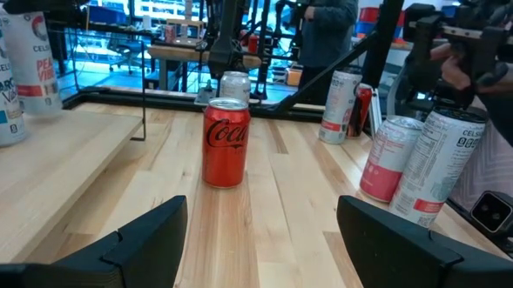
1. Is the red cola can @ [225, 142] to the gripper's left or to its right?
Left.
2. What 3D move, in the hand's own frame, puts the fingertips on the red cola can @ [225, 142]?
Left 2.7 cm / down 5.1 cm / forward 26.4 cm.
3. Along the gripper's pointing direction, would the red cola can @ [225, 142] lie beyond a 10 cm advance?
Yes.
